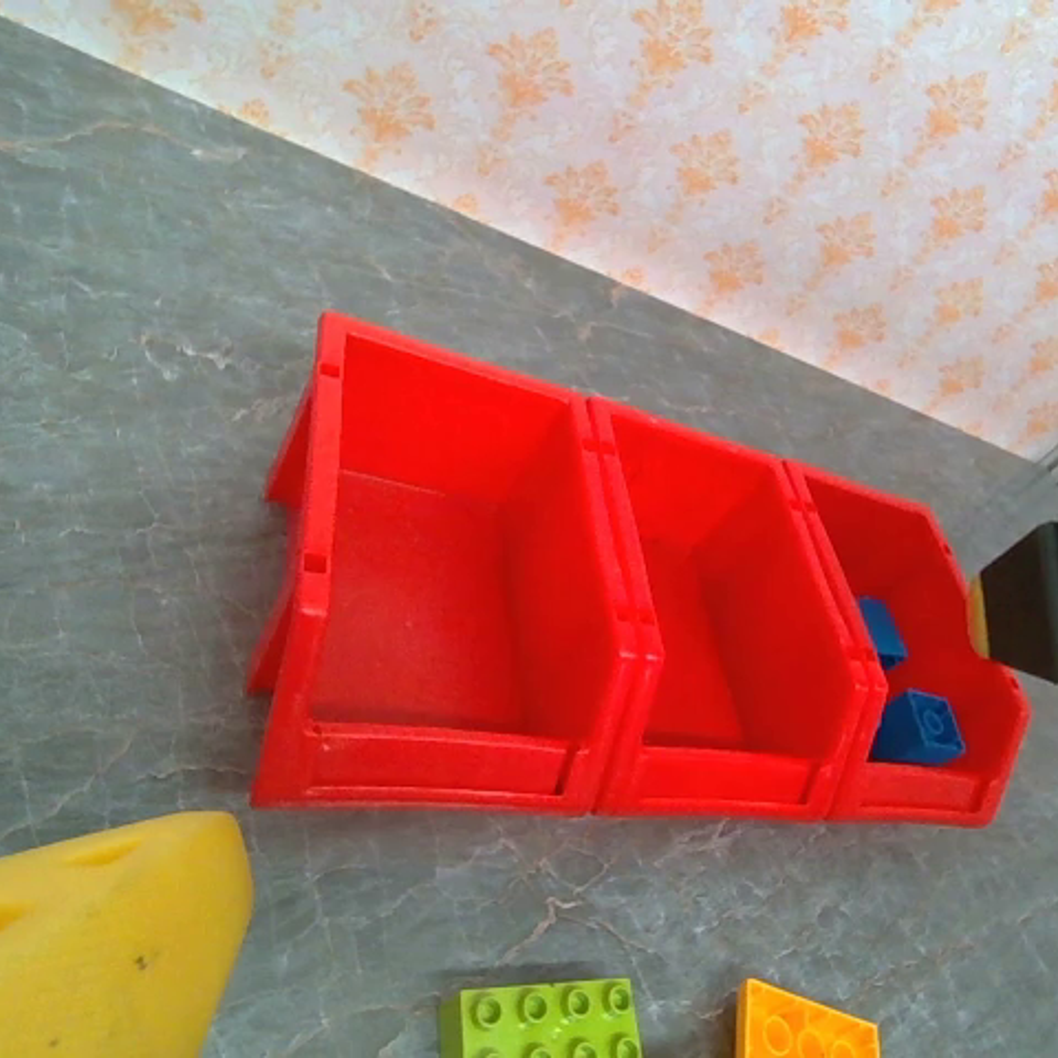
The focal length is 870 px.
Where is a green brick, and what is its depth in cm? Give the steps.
Location: (541, 1019)
Edges: (439, 1018), (638, 1018)
Apparent size = 638 - 439 = 199 px
Physical size ≈ 6.8 cm
Distance from the camera = focal length × physical size / apparent size = 870 × 6.8 / 199 = 29.7 cm
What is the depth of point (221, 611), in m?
0.325
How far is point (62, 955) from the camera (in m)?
0.069
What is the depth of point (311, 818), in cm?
29.7
